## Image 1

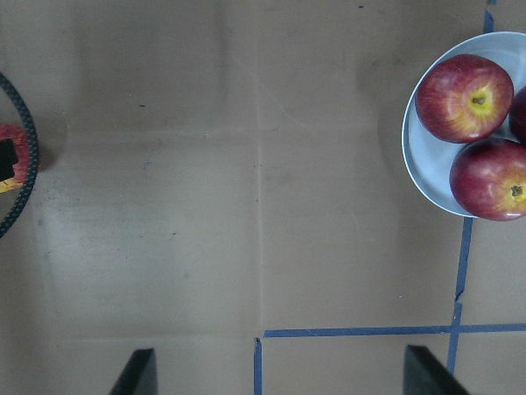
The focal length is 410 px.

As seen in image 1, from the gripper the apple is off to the right.
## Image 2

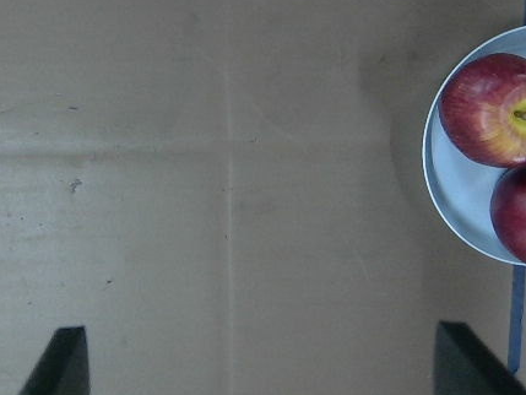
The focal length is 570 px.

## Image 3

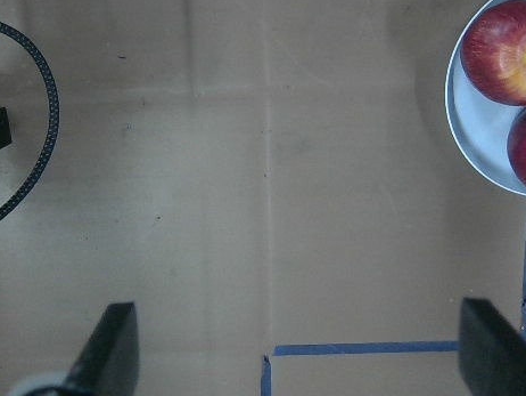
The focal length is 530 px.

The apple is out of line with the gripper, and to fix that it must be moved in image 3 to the left.
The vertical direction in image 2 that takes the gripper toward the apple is up.
